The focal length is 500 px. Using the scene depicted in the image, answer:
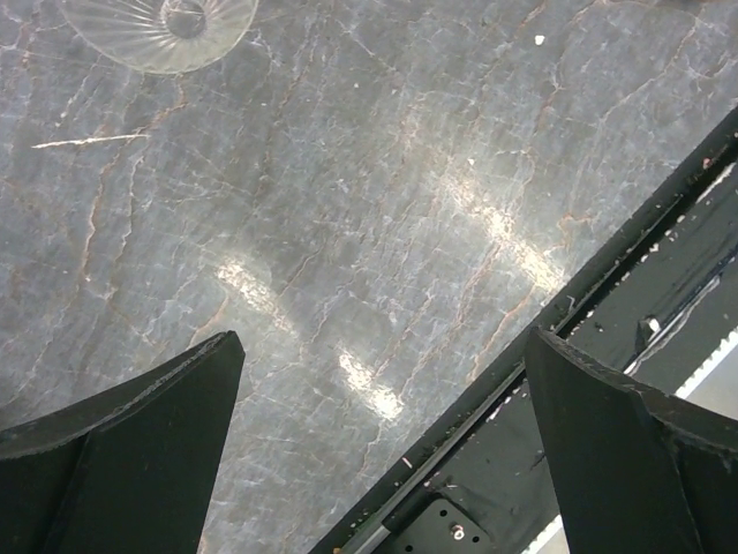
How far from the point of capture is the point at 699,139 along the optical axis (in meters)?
0.383

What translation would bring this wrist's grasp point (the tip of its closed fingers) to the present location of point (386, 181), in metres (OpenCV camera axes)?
(0.009, -0.086, 0.203)

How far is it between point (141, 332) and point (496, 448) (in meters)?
0.285

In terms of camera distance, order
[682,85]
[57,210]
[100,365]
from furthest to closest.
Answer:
[682,85] → [100,365] → [57,210]

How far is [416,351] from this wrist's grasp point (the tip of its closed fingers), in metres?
0.235

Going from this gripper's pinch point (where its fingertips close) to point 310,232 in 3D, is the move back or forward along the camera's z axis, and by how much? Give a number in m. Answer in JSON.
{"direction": "forward", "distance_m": 0.201}

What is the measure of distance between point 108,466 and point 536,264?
0.349 m

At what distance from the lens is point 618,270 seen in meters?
0.393

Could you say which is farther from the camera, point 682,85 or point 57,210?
point 682,85

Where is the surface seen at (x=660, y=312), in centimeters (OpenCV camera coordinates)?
(24.2, 2.9, 40.3)

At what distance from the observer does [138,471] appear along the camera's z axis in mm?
88

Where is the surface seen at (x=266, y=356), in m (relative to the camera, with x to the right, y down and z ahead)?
(-0.073, 0.057, 0.362)

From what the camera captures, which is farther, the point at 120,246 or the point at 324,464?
the point at 324,464

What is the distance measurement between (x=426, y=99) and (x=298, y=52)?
0.091 m

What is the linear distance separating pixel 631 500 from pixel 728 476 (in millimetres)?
28

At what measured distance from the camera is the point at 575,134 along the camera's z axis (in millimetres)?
366

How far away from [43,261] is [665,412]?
360 mm

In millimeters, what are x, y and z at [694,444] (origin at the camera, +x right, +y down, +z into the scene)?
(45, 23, 67)

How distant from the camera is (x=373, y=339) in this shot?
0.372 m

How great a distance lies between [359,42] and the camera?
332 millimetres

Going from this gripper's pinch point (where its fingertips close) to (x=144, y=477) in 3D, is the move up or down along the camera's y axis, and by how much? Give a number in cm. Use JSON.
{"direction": "down", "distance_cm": 1.7}

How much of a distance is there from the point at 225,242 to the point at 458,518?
0.937 feet

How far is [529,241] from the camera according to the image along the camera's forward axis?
0.376m

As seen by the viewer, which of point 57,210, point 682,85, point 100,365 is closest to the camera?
point 57,210

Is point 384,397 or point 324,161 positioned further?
point 384,397

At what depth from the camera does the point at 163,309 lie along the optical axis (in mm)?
345

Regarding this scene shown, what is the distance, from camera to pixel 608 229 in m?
0.384
